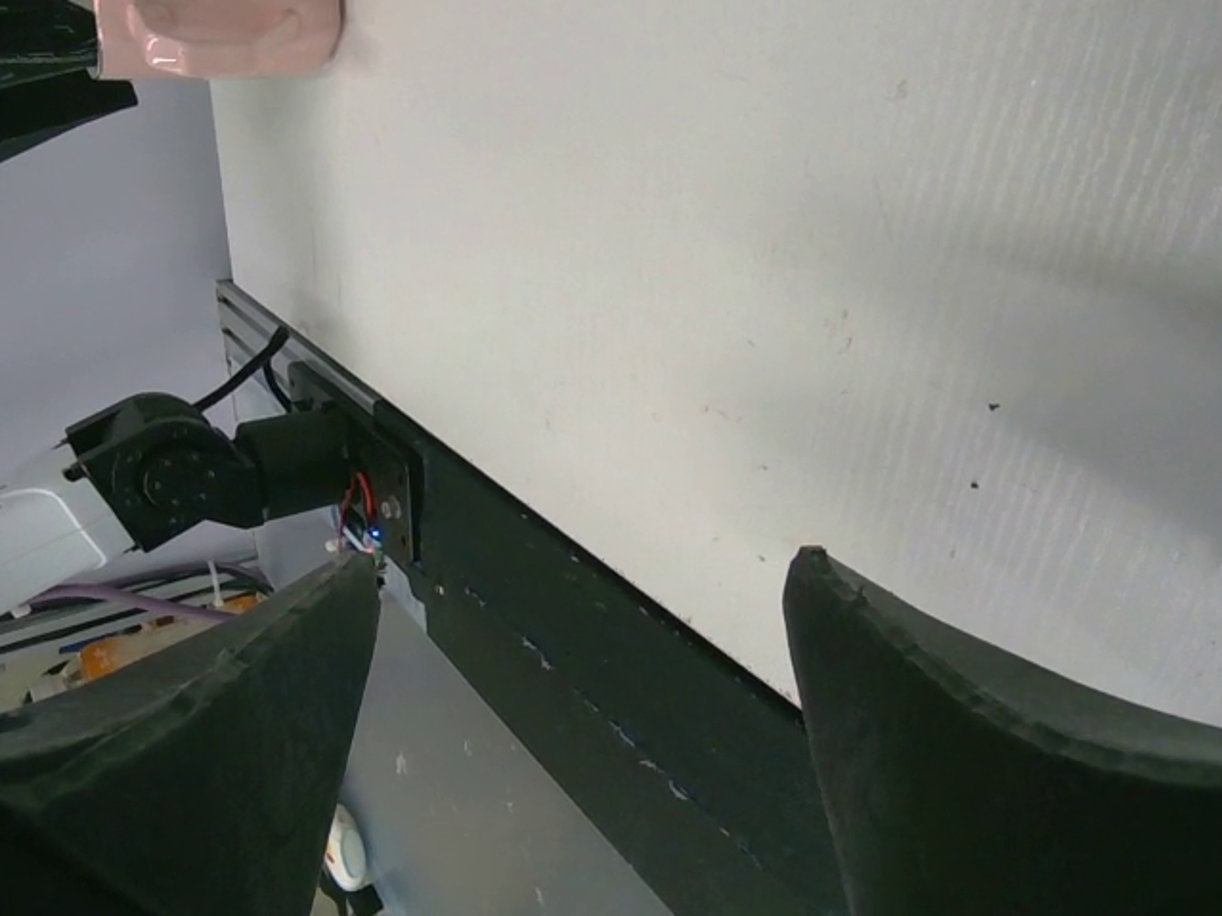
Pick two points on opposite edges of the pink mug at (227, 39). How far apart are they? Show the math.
Real size: about 10.7 cm
Edges: (100, 39), (337, 39)
Size in pixels = 337 - 100 = 237 px
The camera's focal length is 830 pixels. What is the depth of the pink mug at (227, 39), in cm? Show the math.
Depth = focal length * real size / size in pixels = 830 * 10.7 / 237 = 37.5 cm
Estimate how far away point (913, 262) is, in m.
0.192
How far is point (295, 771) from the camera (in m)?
0.106
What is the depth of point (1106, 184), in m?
0.156
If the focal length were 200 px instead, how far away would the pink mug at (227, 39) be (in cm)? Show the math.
Depth = focal length * real size / size in pixels = 200 * 10.7 / 237 = 9.0 cm
